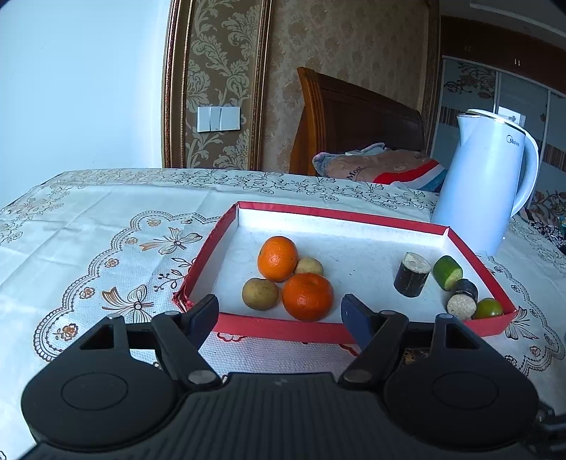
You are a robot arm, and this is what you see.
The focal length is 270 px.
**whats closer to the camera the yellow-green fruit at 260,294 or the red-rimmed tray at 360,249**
the yellow-green fruit

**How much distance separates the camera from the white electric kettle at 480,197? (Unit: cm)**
about 33.3 cm

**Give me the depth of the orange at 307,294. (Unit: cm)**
about 20.6 cm

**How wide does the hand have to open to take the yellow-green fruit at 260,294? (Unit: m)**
about 0.031 m

